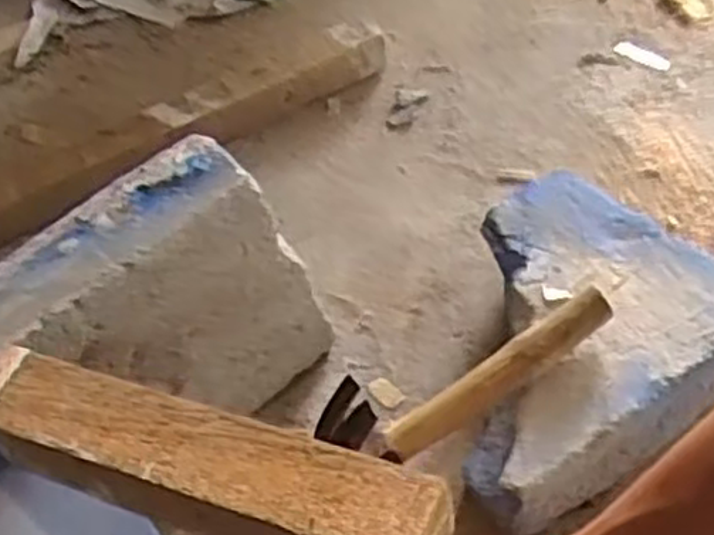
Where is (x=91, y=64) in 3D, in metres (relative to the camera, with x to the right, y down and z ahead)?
(-0.280, -0.215, 1.043)

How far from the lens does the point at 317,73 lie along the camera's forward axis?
3.040 ft

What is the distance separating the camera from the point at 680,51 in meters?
0.916

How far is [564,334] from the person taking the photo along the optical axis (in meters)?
0.607

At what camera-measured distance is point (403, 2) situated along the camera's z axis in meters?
1.021

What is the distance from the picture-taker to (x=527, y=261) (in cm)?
68.6

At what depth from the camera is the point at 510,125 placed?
0.893 metres

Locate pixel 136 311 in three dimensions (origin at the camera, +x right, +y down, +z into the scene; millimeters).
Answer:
(-131, 26, 588)

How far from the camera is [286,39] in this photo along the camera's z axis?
0.994 m

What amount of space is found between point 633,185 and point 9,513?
0.559 m

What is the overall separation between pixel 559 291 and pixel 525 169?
22.0 cm

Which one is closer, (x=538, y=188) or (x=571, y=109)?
(x=538, y=188)

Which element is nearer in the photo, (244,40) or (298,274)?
(298,274)

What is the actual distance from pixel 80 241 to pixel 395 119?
40.5 centimetres

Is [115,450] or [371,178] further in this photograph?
[371,178]

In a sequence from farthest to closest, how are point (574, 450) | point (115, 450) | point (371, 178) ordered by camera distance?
point (371, 178) → point (574, 450) → point (115, 450)

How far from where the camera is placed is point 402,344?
75.0cm

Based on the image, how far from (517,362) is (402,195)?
0.291 meters

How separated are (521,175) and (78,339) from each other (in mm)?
435

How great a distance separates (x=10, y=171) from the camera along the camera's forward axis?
0.929 metres

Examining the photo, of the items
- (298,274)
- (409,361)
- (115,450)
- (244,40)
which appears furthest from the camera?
(244,40)

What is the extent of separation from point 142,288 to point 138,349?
4.8 centimetres

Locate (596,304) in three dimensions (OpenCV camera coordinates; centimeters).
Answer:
(15.4, 2.4, 61.0)
